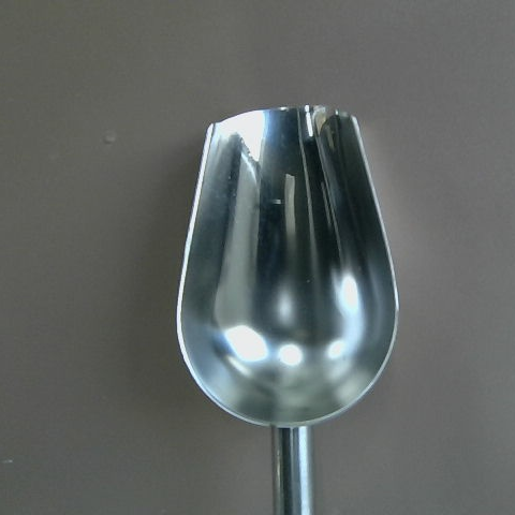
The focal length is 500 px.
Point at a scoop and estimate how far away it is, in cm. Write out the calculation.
Location: (319, 310)
Endpoints: (177, 310), (397, 310)
Size in pixels = 397 − 177 = 220 px
Physical size ≈ 10.5 cm
Distance from the camera = focal length × physical size / size in pixels = 500 × 10.5 / 220 = 23.9 cm
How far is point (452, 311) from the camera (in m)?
0.244
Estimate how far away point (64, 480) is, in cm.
28.3
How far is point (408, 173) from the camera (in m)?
0.242
